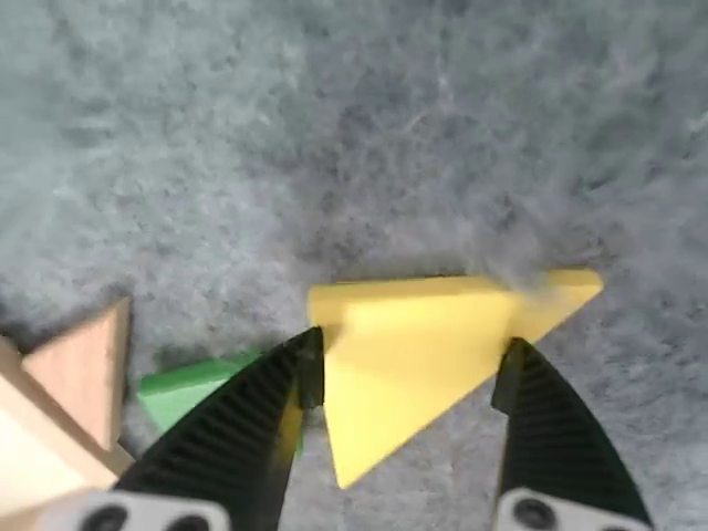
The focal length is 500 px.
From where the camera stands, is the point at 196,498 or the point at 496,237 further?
the point at 496,237

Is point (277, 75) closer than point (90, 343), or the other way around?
point (277, 75)

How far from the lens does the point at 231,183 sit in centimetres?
11.1

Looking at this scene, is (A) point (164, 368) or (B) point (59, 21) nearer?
(B) point (59, 21)

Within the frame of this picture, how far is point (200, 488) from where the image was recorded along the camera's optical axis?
0.079m

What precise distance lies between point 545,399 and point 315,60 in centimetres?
8.2

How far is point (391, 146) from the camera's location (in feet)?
0.350

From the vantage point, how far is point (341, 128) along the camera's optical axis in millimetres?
105

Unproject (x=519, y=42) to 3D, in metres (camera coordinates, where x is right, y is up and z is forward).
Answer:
(0.029, 0.043, 0.096)

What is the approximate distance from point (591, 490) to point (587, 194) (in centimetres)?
6.2

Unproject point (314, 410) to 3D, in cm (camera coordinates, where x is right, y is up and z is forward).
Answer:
(-1.4, -4.1, 14.3)

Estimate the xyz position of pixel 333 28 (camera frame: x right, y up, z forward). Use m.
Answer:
(-0.006, 0.045, 0.095)

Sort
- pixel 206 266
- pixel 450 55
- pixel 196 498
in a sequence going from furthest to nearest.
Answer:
pixel 206 266 → pixel 450 55 → pixel 196 498

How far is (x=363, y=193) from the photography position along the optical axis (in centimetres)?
11.2

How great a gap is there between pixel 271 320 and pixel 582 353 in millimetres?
83

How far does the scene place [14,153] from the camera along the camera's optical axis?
107 millimetres

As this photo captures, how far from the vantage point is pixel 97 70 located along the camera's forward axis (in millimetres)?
99

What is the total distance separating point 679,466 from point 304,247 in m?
0.136

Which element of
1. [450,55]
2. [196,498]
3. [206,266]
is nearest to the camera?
[196,498]

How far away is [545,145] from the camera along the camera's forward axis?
106 millimetres

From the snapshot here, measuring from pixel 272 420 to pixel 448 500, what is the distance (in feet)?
0.318

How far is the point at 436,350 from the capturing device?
121 mm

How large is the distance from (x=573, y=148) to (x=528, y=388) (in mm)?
52
